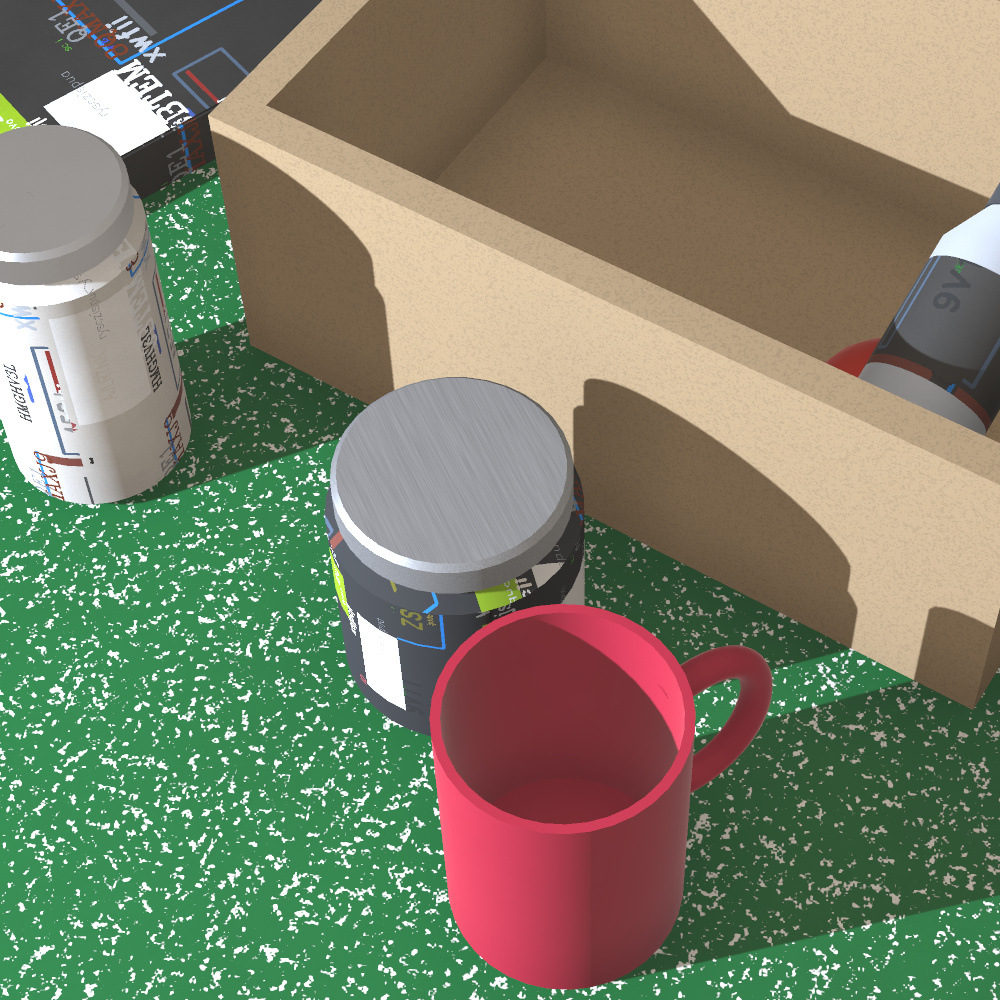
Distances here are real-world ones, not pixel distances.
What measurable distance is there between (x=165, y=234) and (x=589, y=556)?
225 mm

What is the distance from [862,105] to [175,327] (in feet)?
0.893

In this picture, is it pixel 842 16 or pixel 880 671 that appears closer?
pixel 880 671

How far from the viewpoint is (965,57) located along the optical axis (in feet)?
2.701

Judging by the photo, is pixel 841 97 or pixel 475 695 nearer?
pixel 475 695

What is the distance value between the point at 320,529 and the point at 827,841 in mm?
211

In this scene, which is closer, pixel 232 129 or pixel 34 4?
pixel 232 129

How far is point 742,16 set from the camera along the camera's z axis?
872mm

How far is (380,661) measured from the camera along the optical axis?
74.0 cm

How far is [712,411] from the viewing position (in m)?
0.732

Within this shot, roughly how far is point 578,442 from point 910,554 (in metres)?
0.126

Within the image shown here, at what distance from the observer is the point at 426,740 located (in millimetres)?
770

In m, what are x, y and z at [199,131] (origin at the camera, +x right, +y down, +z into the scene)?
(-0.118, -0.145, 0.913)

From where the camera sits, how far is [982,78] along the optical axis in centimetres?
82.6

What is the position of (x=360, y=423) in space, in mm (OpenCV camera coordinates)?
(-43, -24, 721)

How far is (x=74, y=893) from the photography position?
74.1 centimetres

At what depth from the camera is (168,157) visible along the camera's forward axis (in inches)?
35.90
